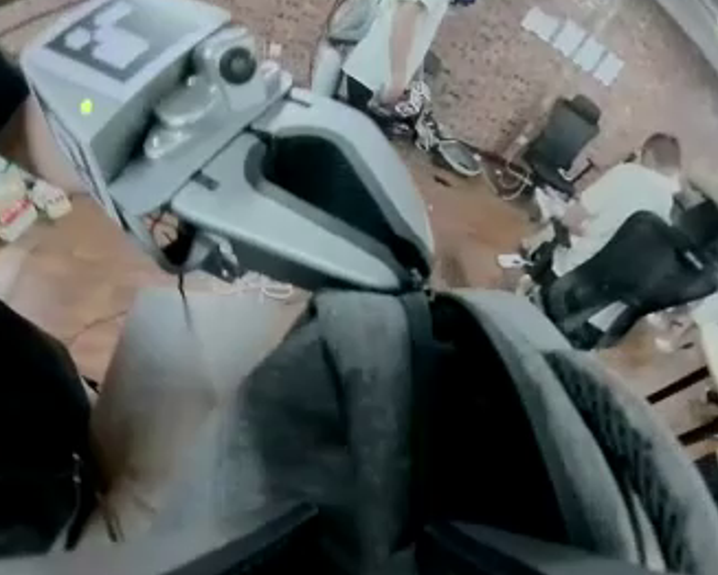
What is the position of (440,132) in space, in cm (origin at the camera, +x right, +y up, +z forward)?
(77.8, 152.5, 309.8)

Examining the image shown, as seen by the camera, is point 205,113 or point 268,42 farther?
point 268,42

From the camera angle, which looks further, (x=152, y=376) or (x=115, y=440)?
(x=152, y=376)

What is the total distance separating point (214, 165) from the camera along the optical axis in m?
0.139

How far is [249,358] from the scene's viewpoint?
519mm

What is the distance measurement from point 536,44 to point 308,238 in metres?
3.669

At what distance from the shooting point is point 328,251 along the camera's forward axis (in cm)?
14.0

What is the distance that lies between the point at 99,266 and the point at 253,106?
169.3 centimetres

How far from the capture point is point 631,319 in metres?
1.185

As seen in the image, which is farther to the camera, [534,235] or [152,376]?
[534,235]

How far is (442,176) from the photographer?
281.9 cm

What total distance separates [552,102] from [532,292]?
2.274m

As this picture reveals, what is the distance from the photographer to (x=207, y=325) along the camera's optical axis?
0.532 meters

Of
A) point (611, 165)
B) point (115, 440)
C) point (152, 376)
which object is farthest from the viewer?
point (611, 165)

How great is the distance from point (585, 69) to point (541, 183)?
48.88 inches

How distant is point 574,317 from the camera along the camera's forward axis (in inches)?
50.83

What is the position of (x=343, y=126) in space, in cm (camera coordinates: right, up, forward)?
(-0.8, 8.2, 16.4)

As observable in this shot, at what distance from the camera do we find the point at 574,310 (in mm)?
1286

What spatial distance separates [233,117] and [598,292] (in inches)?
57.74

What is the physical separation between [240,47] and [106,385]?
497 mm

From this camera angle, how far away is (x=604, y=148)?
3.164 m

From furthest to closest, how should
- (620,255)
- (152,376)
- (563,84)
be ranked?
(563,84), (620,255), (152,376)

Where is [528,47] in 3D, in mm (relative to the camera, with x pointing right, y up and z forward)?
(1511, 2259, 2561)
